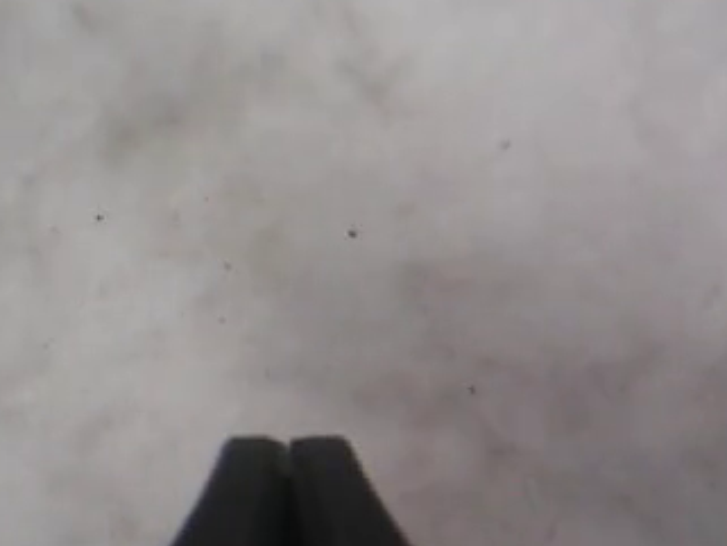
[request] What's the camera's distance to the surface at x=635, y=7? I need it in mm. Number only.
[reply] 186
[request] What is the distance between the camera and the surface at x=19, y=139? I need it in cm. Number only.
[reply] 17.7
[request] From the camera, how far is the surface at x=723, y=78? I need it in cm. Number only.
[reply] 18.8
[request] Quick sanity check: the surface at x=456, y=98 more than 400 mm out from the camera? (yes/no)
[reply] no
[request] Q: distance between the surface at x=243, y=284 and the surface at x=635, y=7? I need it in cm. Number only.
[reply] 8.0
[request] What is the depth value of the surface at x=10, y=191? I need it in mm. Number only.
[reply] 177
